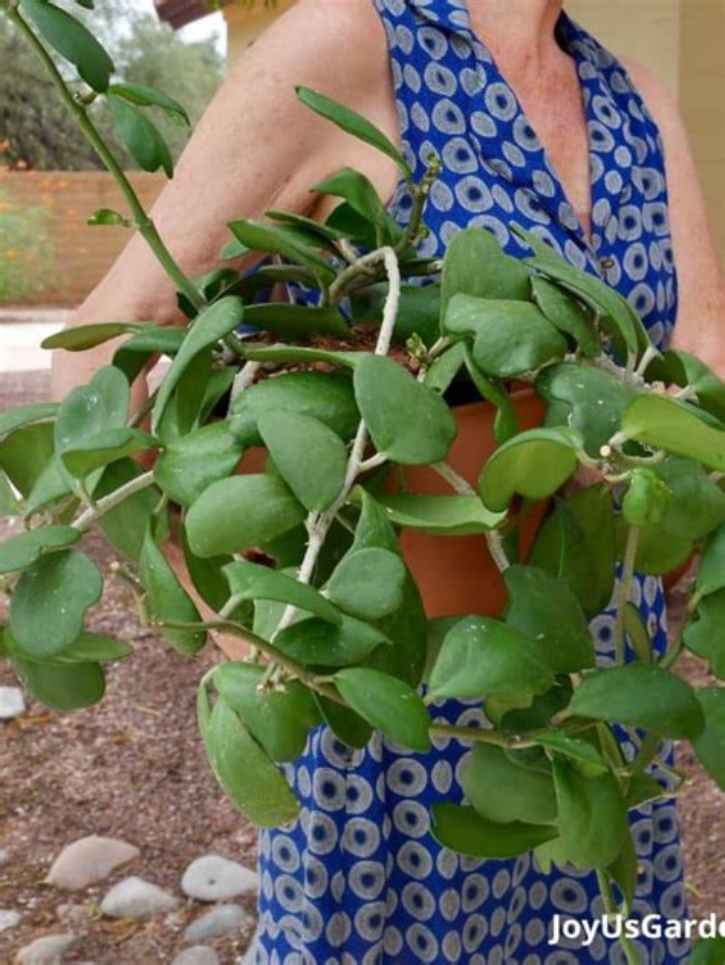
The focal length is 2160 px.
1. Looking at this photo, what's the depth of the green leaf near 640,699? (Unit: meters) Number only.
1.48
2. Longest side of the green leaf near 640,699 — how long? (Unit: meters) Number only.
0.09
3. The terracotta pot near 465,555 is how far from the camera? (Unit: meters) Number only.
1.84
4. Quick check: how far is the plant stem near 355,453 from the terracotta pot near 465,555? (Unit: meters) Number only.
0.37
